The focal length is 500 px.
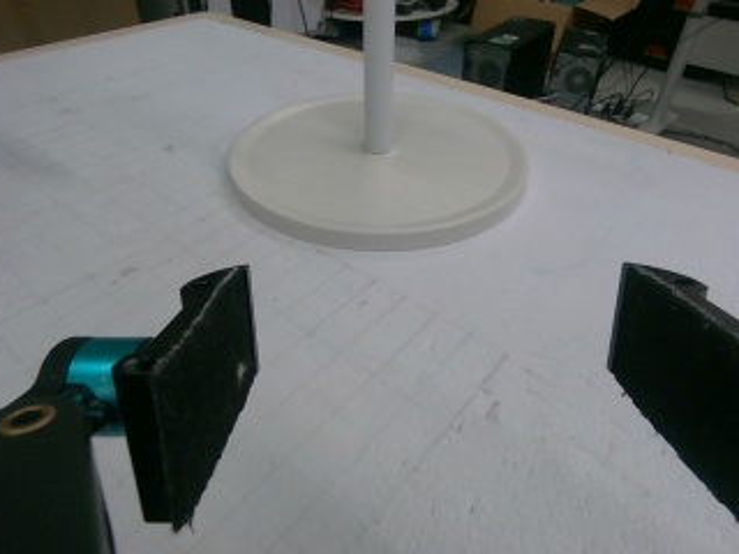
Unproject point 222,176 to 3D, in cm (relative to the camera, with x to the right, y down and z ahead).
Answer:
(-10.0, -6.9, 34.5)

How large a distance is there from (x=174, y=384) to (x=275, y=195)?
248 millimetres

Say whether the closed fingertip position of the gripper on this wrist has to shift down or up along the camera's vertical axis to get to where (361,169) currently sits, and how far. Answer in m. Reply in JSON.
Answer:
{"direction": "up", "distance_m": 0.079}

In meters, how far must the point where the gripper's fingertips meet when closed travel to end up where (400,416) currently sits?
0.10

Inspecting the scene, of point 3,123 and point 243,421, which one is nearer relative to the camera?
point 243,421

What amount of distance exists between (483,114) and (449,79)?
0.13m

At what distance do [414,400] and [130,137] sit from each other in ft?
1.05

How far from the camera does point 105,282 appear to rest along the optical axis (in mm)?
261

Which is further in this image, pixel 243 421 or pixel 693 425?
pixel 243 421

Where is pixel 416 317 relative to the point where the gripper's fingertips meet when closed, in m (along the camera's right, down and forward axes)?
(0.012, 0.011, 0.129)

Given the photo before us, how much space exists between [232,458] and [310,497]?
0.03m

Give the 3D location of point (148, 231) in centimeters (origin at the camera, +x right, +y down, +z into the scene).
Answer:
(-12.9, -2.6, 29.6)

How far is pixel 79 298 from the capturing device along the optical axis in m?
0.25

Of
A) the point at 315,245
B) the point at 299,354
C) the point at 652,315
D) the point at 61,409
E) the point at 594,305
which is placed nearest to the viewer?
the point at 61,409

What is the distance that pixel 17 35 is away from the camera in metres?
1.55

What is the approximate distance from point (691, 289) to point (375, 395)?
0.462ft

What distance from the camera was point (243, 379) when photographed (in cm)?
9.4

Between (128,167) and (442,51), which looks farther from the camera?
(442,51)

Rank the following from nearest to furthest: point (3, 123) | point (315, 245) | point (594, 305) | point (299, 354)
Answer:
1. point (299, 354)
2. point (594, 305)
3. point (315, 245)
4. point (3, 123)

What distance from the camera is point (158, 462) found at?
66 millimetres

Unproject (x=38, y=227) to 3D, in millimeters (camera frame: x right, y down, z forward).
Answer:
(-197, -30, 300)

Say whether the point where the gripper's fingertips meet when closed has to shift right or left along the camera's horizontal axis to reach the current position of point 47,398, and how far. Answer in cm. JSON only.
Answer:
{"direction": "left", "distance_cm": 5.4}

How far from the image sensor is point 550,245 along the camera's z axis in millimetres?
285

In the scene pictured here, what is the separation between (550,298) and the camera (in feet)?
0.82

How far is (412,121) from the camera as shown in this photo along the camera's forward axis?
0.39 meters

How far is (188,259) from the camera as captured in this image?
27.6 cm
